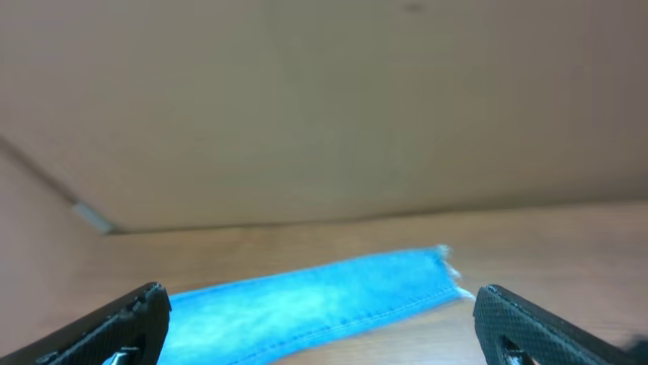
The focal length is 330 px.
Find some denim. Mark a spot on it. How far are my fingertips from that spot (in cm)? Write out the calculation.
Where the fingertips would meet: pixel (320, 302), depth ≈ 9.5 cm
Denim: pixel (244, 322), depth ≈ 70.4 cm
Ahead = object depth − fingertip depth = 70.4 − 9.5 = 60.9 cm
Right of the fingertips ≈ -16.5 cm
Down from the fingertips ≈ 27.0 cm
Distance = √(ahead² + right² + down²) = √(60.9² + (-16.5)² + 27.0²) = 68.6 cm
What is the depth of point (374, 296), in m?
0.669
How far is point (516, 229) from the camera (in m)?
0.689
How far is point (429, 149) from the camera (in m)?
0.632
